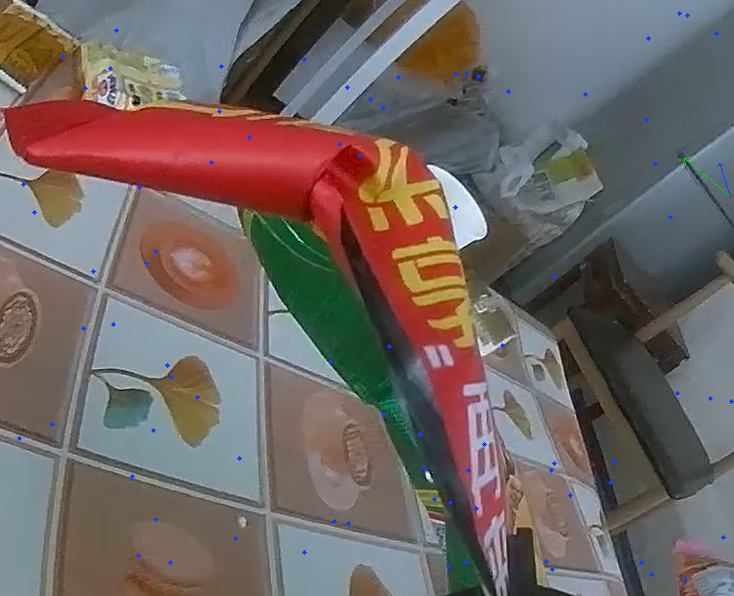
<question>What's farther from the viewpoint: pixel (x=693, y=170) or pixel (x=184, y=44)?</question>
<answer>Pixel (x=693, y=170).</answer>
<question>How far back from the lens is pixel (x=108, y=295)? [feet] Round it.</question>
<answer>1 ft.</answer>
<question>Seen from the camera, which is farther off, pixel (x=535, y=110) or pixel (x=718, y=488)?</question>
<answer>Pixel (x=535, y=110).</answer>
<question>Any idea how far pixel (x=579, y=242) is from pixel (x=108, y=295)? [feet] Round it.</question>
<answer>6 ft.</answer>
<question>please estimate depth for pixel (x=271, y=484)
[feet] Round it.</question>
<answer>1 ft.</answer>
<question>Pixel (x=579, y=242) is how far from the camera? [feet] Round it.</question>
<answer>6 ft.</answer>
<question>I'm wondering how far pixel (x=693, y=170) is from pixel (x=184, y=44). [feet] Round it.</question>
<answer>5 ft.</answer>
